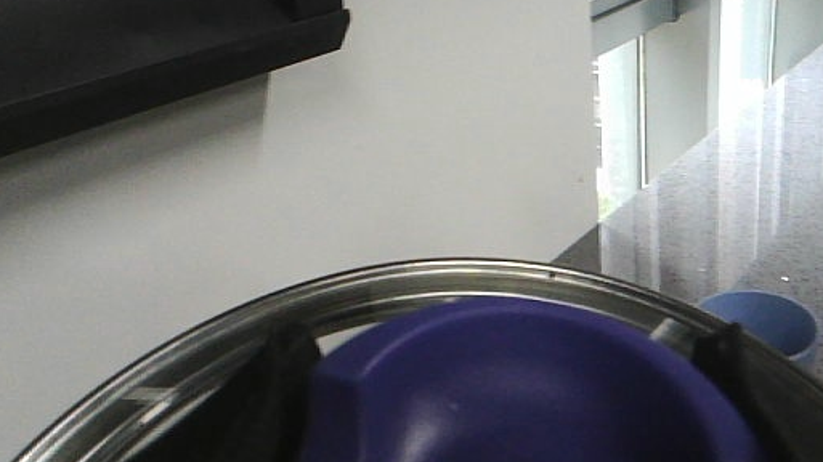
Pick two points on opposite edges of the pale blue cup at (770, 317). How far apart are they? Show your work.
True size: about 6.8 cm
Edges: (727, 292), (816, 344)
Size in pixels = sqrt((816 - 727)^2 + (344 - 292)^2) = 103 px
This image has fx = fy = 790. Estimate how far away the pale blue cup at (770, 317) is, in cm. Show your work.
Depth = focal length * true size / size in pixels = 790 * 6.8 / 103 = 52.2 cm
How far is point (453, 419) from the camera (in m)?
0.096
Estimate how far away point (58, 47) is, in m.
0.349
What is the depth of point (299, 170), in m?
0.529
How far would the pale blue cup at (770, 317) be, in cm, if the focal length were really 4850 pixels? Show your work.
Depth = focal length * true size / size in pixels = 4850 * 6.8 / 103 = 320.2 cm
